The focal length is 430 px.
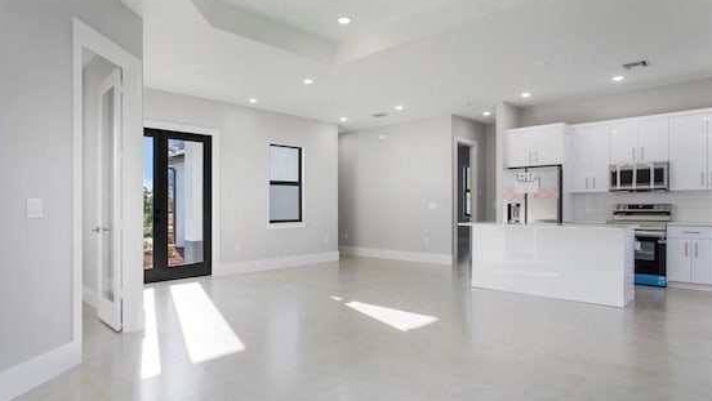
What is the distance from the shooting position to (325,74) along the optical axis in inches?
212

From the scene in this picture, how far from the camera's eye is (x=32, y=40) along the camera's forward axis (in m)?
2.55

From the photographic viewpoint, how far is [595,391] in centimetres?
260

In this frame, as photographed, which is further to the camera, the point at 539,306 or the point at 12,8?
the point at 539,306

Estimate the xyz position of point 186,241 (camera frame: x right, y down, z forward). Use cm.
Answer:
(-257, 63, 642)

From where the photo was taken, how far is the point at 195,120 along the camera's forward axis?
21.1 ft

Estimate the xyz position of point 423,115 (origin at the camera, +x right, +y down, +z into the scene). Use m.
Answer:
(1.24, -1.57, 8.05)

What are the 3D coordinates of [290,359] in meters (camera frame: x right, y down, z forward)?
(-0.47, 1.14, 3.07)

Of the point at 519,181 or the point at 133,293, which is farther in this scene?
the point at 519,181

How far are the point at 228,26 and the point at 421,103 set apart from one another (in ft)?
12.7

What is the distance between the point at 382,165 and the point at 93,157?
221 inches

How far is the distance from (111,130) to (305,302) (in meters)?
2.64

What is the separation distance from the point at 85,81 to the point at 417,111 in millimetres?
5088

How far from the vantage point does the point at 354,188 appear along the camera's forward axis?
374 inches

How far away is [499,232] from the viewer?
5.63 meters

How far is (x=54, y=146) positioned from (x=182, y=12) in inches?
62.9

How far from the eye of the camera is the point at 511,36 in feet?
14.1

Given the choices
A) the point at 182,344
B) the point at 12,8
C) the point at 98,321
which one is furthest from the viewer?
the point at 98,321

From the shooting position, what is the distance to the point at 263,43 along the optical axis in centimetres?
431

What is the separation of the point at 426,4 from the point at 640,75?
3462mm

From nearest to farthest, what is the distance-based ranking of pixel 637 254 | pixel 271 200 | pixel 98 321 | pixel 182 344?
pixel 182 344 < pixel 98 321 < pixel 637 254 < pixel 271 200

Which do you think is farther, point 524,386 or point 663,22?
point 663,22

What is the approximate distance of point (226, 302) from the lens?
15.8 feet
